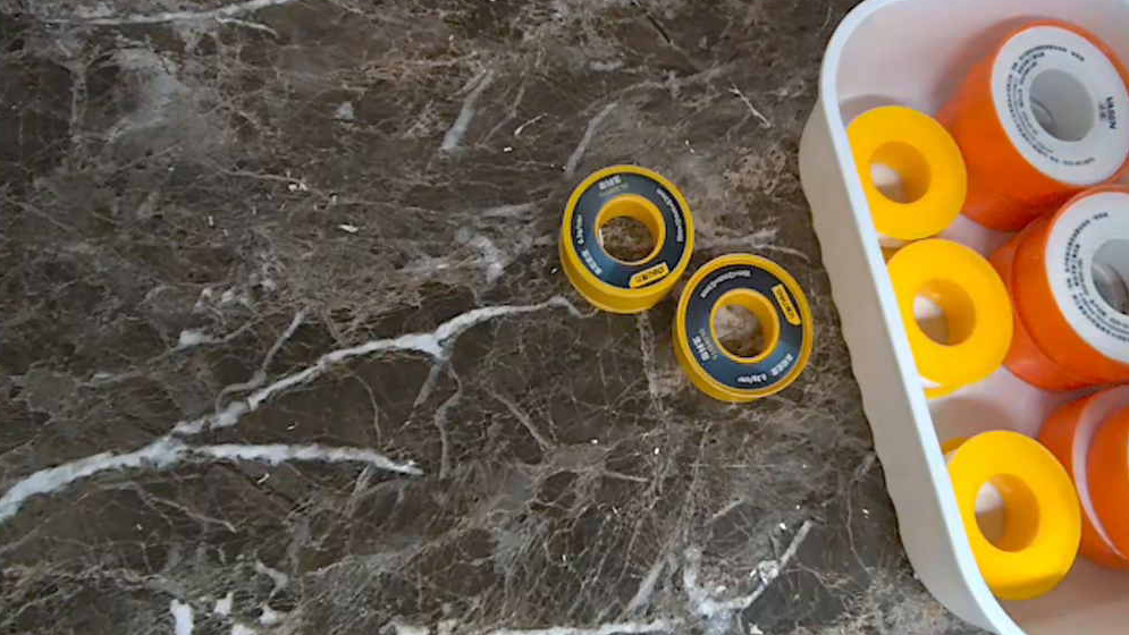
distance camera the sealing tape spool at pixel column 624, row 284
Its depth is about 30.6 cm.
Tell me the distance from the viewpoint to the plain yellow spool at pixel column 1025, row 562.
Its depth is about 28.8 cm.
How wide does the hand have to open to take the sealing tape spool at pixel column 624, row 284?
5.8 cm, roughly.
